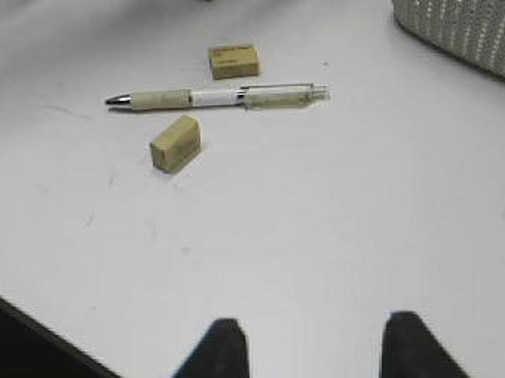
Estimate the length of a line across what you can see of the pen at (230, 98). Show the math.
Physical span ~ 14.6 cm
Opposite edges: (106, 104), (328, 94)
Span in pixels = sqrt((328 - 106)**2 + (104 - 94)**2) = 222 px
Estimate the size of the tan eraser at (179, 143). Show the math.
Physical span ~ 3.4 cm
Opposite edges: (155, 164), (198, 128)
Span in pixels = sqrt((198 - 155)**2 + (164 - 128)**2) = 56 px
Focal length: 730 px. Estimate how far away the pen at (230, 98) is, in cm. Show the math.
Distance from the camera = focal length * physical span / span in pixels = 730 * 14.6 / 222 = 48.0 cm
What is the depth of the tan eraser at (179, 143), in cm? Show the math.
Distance from the camera = focal length * physical span / span in pixels = 730 * 3.4 / 56 = 44.3 cm
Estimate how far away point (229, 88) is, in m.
0.481
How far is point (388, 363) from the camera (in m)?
0.110
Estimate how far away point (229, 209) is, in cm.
42.9
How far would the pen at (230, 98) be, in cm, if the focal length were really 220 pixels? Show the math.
Distance from the camera = focal length * physical span / span in pixels = 220 * 14.6 / 222 = 14.5 cm
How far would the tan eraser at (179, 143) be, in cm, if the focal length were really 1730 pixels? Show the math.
Distance from the camera = focal length * physical span / span in pixels = 1730 * 3.4 / 56 = 105.0 cm
